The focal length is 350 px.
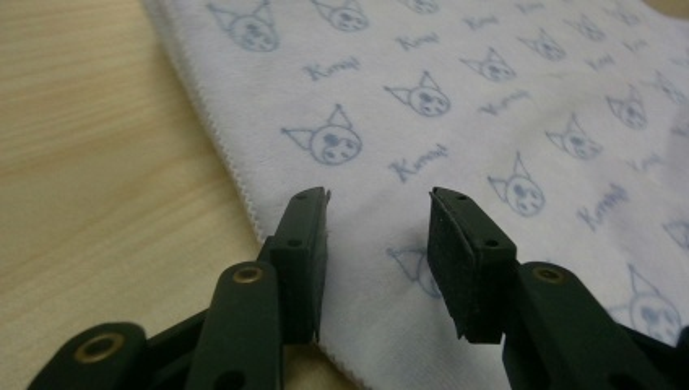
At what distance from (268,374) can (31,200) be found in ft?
0.336

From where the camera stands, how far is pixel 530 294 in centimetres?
6.2

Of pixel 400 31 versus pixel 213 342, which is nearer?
pixel 213 342

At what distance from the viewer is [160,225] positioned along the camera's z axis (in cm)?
10.9

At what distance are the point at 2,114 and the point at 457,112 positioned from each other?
0.574 ft

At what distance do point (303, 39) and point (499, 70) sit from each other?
112mm

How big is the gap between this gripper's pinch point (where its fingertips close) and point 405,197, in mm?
16

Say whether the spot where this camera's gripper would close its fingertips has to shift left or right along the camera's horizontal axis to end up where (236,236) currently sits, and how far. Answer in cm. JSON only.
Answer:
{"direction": "left", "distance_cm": 4.1}

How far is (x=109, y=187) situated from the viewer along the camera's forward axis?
111mm

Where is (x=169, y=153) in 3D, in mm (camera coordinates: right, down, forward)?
(-61, -14, 122)

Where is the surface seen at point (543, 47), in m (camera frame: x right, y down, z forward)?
(0.127, -0.094, 0.223)

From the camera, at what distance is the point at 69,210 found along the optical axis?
0.105 meters

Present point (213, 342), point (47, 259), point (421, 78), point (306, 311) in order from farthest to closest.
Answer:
point (421, 78) → point (47, 259) → point (306, 311) → point (213, 342)

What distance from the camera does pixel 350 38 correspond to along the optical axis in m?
0.170

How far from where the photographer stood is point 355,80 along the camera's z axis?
0.515 ft

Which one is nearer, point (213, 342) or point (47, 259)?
point (213, 342)

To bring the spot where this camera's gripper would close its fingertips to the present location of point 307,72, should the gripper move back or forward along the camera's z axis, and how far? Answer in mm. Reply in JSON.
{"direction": "forward", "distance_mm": 33}

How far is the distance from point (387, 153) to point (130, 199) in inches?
3.50

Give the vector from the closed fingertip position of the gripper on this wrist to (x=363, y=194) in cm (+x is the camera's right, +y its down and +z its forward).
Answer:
(-0.3, -0.8, 0.4)

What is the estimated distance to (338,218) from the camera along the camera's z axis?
0.355ft

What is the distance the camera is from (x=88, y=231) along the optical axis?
0.103 m

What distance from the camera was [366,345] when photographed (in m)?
0.089

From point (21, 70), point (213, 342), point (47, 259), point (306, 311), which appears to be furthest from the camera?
point (21, 70)

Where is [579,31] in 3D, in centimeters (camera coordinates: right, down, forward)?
(16.6, -11.6, 24.7)

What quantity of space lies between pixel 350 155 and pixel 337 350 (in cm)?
6.6

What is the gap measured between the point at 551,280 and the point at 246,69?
119mm
